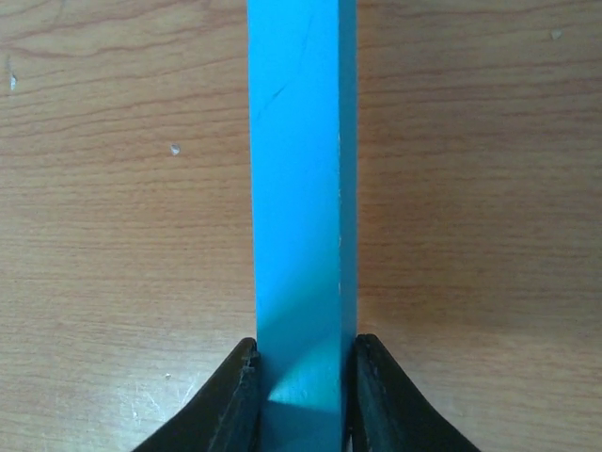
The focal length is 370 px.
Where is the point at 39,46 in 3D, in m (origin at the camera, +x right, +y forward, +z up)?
(-0.096, 0.134, 0.066)

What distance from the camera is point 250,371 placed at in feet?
0.245

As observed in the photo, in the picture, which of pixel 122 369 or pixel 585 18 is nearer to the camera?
pixel 585 18

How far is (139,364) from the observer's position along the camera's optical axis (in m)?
0.138

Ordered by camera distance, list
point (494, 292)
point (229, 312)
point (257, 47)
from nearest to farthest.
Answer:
point (257, 47), point (494, 292), point (229, 312)

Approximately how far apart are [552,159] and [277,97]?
71mm

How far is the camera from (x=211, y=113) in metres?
0.118

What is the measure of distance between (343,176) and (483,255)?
1.98 inches

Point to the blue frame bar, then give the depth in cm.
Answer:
(301,188), 7.6 cm

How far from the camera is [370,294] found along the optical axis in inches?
4.32

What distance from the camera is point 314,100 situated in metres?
0.074

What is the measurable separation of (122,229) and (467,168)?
0.380ft

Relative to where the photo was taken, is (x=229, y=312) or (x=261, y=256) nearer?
(x=261, y=256)

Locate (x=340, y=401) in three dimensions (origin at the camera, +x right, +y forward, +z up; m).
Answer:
(0.008, 0.076, -0.037)

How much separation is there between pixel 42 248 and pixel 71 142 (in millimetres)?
45

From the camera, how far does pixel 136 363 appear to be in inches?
5.43

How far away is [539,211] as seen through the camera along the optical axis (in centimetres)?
9.5

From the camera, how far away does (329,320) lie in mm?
76
